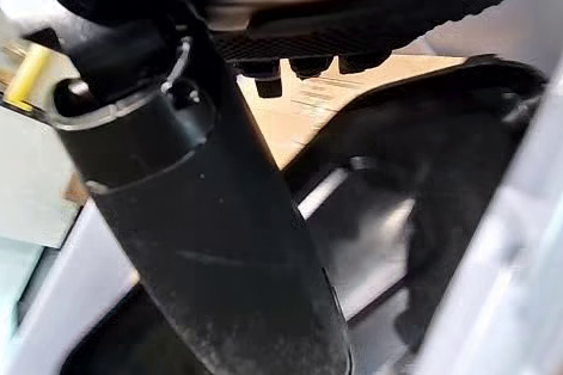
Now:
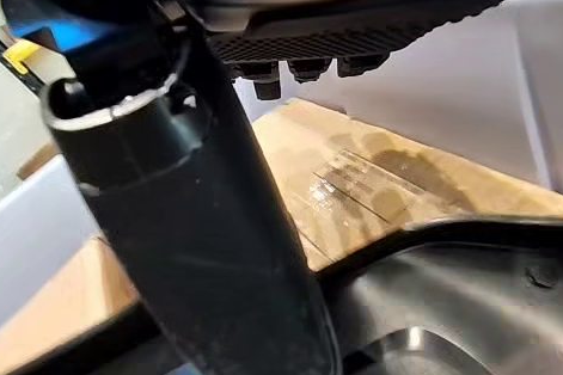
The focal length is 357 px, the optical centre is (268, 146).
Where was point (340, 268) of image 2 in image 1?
[314, 143]
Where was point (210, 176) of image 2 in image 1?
on the gripper
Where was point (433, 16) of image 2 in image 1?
on the gripper
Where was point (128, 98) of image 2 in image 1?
moved
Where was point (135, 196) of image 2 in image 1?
on the gripper
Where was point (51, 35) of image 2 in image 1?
on the gripper
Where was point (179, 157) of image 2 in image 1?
on the gripper
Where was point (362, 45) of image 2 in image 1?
on the gripper
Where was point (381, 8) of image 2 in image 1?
on the gripper
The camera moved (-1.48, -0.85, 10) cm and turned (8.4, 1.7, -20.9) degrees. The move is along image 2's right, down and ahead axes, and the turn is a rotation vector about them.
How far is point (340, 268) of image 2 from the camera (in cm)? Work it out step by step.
Same point in image 1: (314, 143)
Lens distortion: small
Corrected for the turn = (314, 143) rotated by (-8.4, -1.7, 20.9) degrees = (293, 209)
Shift in y = 209 − 268 = -59 px
Pixels from centre = 209 − 146 = 63 px
Depth = (focal length × move down − pixels from centre × move ahead) ÷ shift = (357 × (-0.85) − 63 × 10) ÷ (-59) = (-303.45 − 630) ÷ (-59) = -933.45 ÷ (-59) = 15.8 cm
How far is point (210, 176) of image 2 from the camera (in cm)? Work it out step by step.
Same point in image 1: it moves with the camera, so can't triangulate
Depth by eye ≈ 6.5 cm
